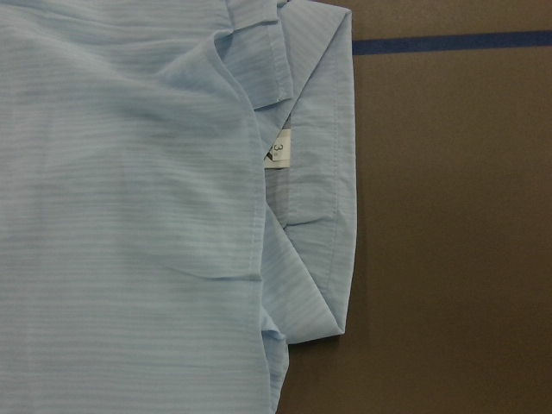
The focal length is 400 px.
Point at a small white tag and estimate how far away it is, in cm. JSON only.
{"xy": [279, 157], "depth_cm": 25.4}
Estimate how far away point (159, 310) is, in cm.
25.3
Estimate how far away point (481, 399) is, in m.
0.225
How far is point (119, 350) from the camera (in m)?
0.251
